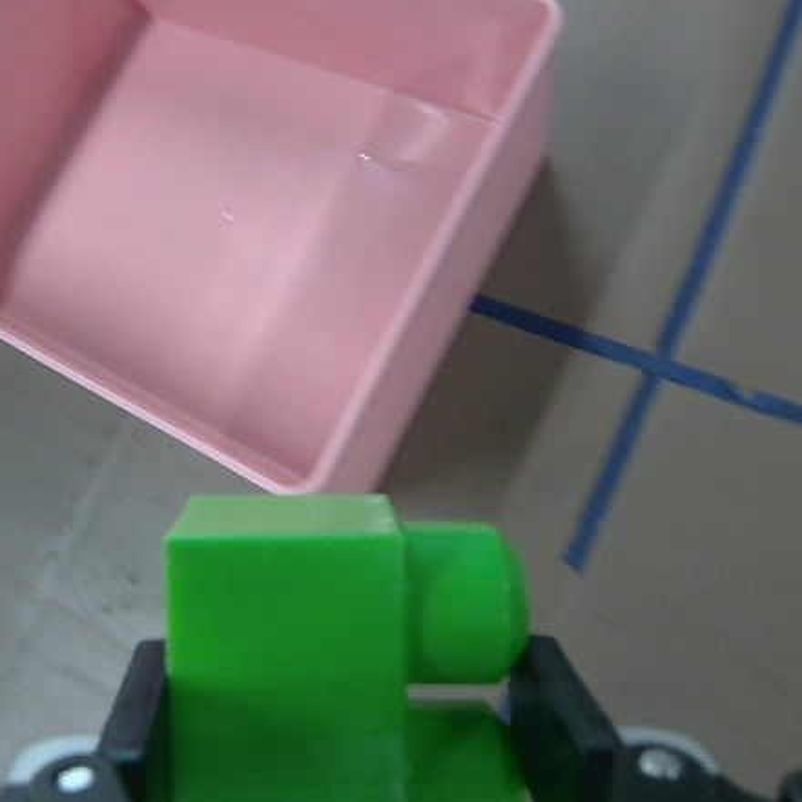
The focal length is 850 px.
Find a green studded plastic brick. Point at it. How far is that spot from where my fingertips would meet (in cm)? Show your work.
Where the fingertips would meet: pixel (343, 680), depth: about 16.0 cm
Green studded plastic brick: pixel (316, 604), depth: about 13.4 cm
Ahead = object depth - fingertip depth = 13.4 - 16.0 = -2.6 cm
Right of the fingertips: about -0.6 cm
Down from the fingertips: about -2.2 cm
Distance = sqrt(ahead^2 + right^2 + down^2) = sqrt((-2.6)^2 + (-0.6)^2 + (-2.2)^2) = 3.5 cm
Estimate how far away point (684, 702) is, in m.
0.36
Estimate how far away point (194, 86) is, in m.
0.54
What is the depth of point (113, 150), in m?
0.55
